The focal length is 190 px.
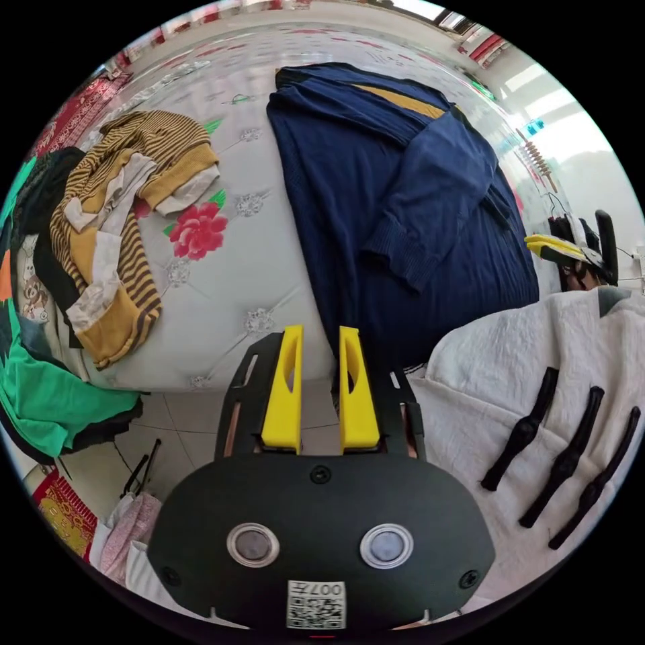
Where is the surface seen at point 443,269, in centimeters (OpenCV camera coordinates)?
(14.7, -7.3, 20.1)

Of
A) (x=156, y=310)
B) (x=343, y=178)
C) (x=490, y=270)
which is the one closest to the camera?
(x=156, y=310)

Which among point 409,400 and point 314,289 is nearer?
point 409,400

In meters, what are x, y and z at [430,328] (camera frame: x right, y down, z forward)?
(0.126, 0.001, 0.205)

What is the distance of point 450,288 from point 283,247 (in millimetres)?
203

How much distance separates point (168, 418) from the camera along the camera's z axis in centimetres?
83.1

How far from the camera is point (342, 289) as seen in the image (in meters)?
0.174

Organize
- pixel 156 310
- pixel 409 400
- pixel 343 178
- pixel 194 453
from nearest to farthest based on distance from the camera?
pixel 409 400 < pixel 156 310 < pixel 343 178 < pixel 194 453

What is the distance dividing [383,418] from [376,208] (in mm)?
210

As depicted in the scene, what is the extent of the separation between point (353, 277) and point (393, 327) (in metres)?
0.071

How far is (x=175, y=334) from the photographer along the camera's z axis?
16.3 cm

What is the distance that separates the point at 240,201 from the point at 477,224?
33.2 cm

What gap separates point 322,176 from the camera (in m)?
0.171

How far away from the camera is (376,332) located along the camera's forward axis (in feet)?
0.638

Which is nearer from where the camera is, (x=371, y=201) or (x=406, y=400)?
(x=406, y=400)

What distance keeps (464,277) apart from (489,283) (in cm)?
6.0

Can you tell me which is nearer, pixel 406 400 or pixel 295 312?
pixel 406 400

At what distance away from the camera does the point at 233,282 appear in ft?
0.556

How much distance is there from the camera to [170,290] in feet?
0.521

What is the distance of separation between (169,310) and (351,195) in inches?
9.18

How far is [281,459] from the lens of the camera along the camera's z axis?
1.93 inches

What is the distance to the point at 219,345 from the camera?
0.172m

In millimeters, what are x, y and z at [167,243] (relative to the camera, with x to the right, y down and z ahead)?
(-176, -95, 155)
